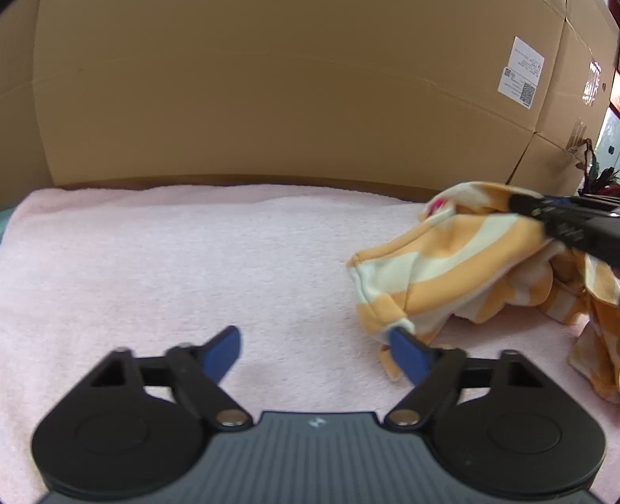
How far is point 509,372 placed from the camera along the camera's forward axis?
7.3cm

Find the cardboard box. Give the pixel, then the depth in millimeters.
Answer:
[271,96], 267 millimeters

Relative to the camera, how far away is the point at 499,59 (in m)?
0.250

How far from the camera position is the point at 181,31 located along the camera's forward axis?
7.83 inches

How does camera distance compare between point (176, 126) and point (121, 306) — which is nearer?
point (121, 306)

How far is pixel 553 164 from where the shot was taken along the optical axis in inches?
15.27

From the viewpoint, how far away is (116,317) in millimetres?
173

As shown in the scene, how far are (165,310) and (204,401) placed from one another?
0.460 feet

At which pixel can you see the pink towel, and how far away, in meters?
(172, 266), 0.220 meters

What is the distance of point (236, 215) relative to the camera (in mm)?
287

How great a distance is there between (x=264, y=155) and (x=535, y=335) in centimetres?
33.6

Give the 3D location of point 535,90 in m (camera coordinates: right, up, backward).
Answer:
(0.320, 0.235, -0.279)

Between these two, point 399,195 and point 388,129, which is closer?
point 388,129

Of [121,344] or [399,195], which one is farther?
[399,195]

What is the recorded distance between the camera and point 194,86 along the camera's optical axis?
242 mm

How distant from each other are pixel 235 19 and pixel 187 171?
17.7cm

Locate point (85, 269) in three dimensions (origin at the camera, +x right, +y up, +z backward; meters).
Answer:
(-0.197, -0.013, -0.202)

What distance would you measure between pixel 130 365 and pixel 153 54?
0.278 meters

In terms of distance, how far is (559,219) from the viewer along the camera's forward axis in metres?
0.141

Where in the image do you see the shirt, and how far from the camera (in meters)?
(461,269), 0.149 meters
